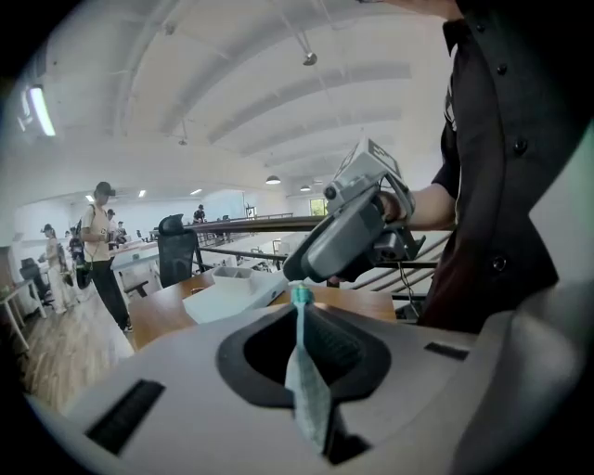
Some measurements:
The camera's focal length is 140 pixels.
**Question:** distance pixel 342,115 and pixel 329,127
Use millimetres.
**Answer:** Roughly 539 mm.

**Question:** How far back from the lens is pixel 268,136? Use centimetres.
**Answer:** Roughly 380.1 cm.

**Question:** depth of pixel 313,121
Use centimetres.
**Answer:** Roughly 322.6 cm.

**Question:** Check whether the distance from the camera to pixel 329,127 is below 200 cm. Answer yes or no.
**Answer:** No.

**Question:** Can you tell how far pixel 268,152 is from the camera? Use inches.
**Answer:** Roughly 177.9 in.

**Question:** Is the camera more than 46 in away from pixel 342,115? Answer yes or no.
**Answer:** Yes.

